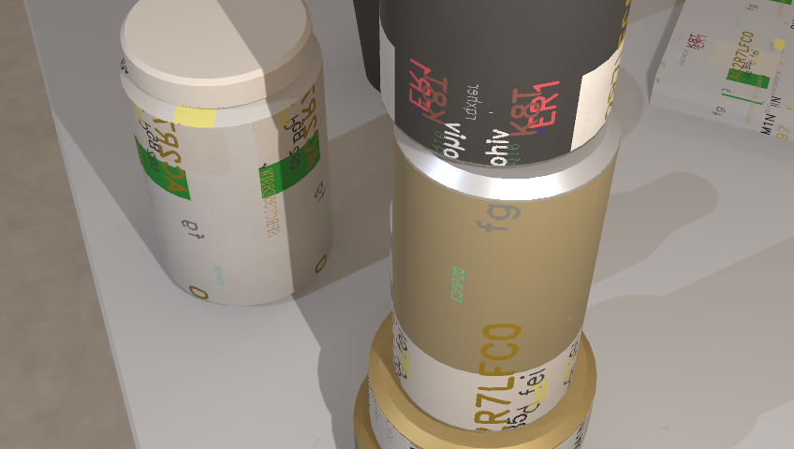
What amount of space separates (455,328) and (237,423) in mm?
163

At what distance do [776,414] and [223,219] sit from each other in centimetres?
25.2

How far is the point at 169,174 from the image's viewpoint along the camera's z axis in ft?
1.463

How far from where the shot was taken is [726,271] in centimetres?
52.1

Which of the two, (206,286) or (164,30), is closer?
(164,30)

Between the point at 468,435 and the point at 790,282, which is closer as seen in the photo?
the point at 468,435

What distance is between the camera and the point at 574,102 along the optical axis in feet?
0.907

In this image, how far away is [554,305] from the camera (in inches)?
12.97

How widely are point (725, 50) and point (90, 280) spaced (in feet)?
4.165

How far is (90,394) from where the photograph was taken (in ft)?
5.017

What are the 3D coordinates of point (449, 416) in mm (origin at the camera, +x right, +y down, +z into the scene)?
(18, 66, 371)

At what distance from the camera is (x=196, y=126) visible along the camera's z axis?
420mm

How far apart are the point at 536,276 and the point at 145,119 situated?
19.1 centimetres

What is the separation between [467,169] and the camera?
29.2 centimetres

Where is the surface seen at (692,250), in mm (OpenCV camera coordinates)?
(145, 13, 531)

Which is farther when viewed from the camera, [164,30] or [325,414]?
[325,414]

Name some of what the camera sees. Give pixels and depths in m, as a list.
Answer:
- can (493,279): 0.314 m

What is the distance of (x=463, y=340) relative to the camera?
0.338 metres
